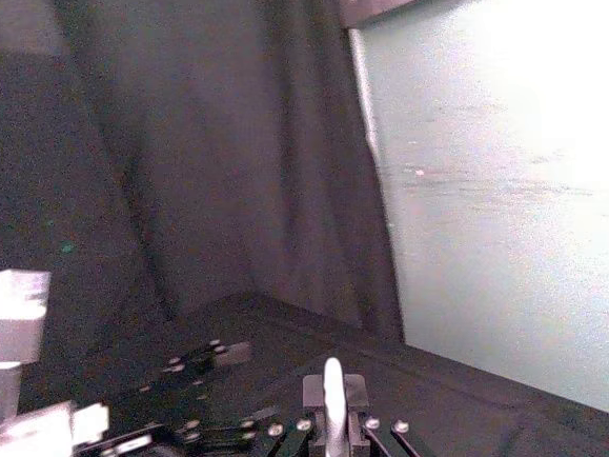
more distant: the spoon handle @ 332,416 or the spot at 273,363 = The spot at 273,363
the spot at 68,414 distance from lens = 31 cm
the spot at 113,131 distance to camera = 68 cm
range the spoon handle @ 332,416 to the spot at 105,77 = 69 cm
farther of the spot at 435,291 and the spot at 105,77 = The spot at 435,291
